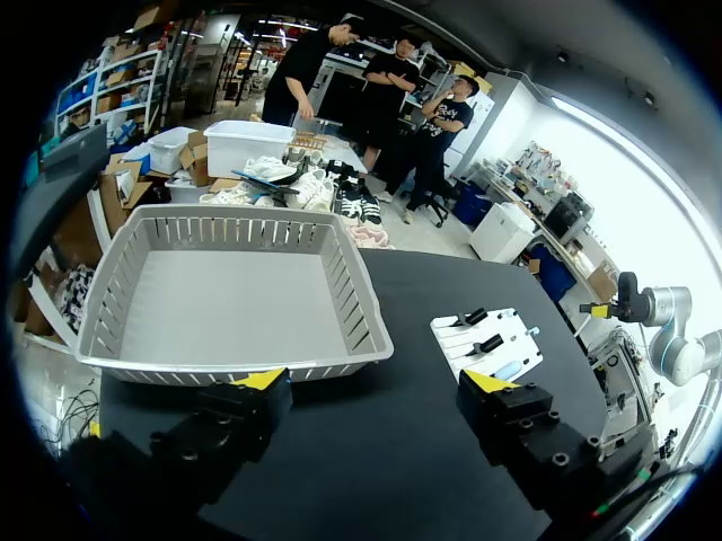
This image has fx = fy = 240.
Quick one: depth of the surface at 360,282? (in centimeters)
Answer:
28.6 cm or so.
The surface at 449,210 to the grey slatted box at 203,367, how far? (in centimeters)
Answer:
Roughly 349.9 cm.
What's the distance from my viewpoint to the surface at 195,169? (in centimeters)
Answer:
103.5 cm from the camera.
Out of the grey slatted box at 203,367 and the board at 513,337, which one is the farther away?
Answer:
It's the board.
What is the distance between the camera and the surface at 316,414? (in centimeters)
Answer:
I'd say 22.7 cm.
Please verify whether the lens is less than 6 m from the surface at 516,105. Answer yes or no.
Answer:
Yes
